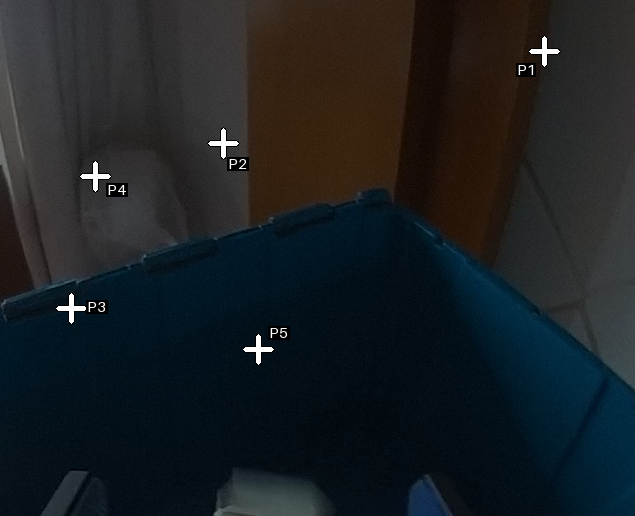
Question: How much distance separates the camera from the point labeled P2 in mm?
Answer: Approx. 1258 mm.

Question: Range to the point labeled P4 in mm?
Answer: Approx. 1215 mm.

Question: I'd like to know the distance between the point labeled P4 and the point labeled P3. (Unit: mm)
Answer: Approx. 917 mm.

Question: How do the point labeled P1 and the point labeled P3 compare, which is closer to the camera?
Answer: The point labeled P3.

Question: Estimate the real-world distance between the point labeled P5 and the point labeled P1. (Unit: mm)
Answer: Approx. 512 mm.

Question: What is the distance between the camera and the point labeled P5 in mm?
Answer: Approx. 518 mm.

